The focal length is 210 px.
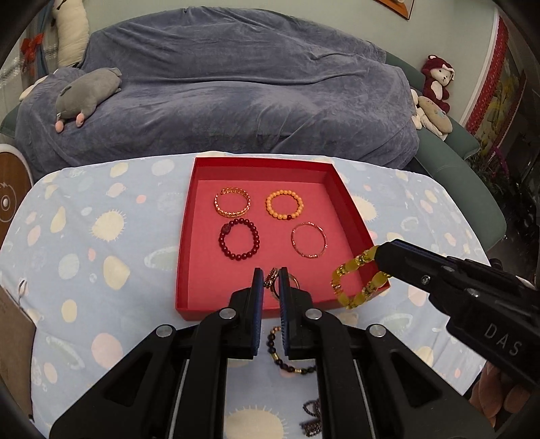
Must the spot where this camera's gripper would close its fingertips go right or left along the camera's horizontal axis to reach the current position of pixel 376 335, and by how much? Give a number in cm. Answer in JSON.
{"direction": "right", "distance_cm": 3.9}

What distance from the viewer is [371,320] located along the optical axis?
0.229 m

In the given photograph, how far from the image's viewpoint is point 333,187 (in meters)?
0.351

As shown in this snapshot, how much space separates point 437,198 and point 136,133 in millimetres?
1052

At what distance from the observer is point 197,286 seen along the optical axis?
8.91 inches

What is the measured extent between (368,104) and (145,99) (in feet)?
3.704

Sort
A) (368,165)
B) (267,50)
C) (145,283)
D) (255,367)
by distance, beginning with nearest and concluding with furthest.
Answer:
(255,367) → (145,283) → (368,165) → (267,50)

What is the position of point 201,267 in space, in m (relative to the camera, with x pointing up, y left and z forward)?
(-0.059, 0.085, 0.243)

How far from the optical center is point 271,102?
0.761 metres

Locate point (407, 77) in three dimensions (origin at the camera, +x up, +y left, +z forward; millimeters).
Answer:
(1250, -1206, 1212)

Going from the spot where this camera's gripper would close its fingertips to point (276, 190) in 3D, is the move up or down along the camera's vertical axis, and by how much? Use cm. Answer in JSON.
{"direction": "up", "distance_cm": 8.5}

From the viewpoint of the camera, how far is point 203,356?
0.174 feet

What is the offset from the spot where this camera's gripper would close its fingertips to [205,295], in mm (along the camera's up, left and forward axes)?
(-54, 75, 90)

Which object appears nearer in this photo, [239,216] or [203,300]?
[203,300]

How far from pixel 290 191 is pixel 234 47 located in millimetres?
1006

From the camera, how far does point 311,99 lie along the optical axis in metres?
0.905

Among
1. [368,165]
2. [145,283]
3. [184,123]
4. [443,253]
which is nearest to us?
[145,283]

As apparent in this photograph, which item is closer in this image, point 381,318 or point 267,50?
point 381,318

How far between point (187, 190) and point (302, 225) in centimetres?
19.5

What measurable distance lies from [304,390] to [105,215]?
372 millimetres

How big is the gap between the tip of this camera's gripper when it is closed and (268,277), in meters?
0.119

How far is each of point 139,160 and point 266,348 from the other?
1.316 ft

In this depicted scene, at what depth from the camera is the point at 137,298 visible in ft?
0.641

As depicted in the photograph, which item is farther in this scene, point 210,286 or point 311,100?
point 311,100

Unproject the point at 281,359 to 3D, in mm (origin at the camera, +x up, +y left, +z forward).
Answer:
(-151, -12, 188)

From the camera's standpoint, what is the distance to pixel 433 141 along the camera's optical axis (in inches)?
40.31

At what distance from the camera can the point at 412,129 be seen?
970mm
